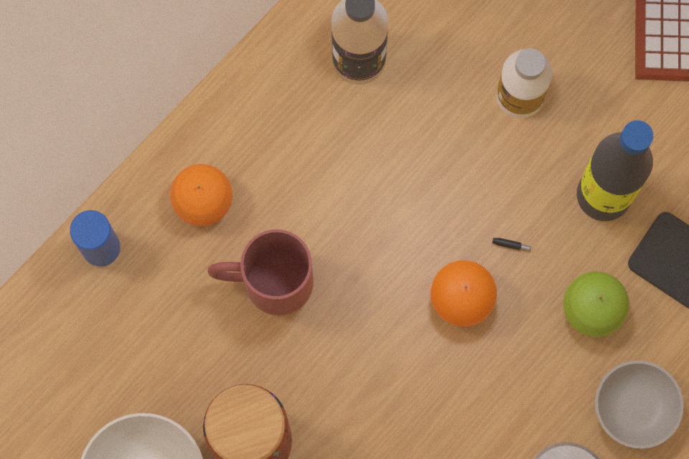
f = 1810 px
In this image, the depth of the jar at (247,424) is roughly 1.7 m.
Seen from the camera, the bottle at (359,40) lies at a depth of 1.9 m.
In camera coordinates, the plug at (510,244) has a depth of 1.9 m.
